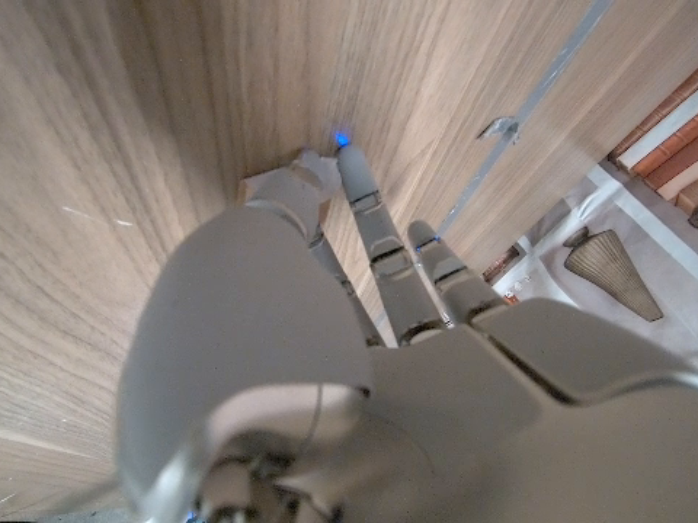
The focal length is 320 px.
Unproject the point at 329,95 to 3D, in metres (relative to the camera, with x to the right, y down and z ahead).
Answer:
(-0.009, -0.059, 0.127)

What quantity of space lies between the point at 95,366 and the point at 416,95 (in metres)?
0.22

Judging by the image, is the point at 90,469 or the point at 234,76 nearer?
the point at 234,76

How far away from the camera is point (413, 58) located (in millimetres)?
138

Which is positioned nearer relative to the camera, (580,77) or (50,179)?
(50,179)

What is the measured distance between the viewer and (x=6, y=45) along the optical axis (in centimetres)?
6.5

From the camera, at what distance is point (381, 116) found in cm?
15.3

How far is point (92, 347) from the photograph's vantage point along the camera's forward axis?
6.28 inches

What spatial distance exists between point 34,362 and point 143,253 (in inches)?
3.33

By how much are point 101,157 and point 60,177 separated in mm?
13

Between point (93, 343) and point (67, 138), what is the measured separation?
0.12 meters

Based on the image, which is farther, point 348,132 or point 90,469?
point 90,469

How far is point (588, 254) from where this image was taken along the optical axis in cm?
50.3

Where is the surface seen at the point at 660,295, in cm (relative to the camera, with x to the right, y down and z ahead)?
(38.2, 4.0, 45.1)

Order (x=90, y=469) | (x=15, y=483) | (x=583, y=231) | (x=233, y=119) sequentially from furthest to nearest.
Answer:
1. (x=583, y=231)
2. (x=90, y=469)
3. (x=15, y=483)
4. (x=233, y=119)

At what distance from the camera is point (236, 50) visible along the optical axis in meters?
0.10

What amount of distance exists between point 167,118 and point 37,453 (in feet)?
0.92

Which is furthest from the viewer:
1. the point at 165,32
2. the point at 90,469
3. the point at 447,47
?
the point at 90,469

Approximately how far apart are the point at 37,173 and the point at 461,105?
7.35 inches

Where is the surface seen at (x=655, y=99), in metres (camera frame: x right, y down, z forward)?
(0.297, -0.146, 0.362)

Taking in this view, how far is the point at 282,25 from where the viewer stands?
98 mm

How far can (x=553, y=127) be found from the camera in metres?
0.27

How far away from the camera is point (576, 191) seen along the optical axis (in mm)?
485
